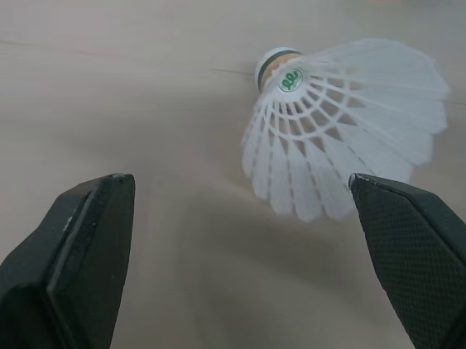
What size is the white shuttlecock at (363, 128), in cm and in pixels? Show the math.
Real span ≈ 8.4 cm
Opposite edges: (241, 139), (446, 122)
Apparent span = √((446 - 241)² + (139 - 122)²) = 206 px
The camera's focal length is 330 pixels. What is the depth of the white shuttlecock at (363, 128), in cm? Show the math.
Depth = focal length × real span / apparent span = 330 × 8.4 / 206 = 13.5 cm
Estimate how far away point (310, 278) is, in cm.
9.6
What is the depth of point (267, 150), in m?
0.135
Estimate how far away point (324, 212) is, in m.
0.116
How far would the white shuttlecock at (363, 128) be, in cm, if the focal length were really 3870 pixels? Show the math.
Depth = focal length × real span / apparent span = 3870 × 8.4 / 206 = 157.8 cm
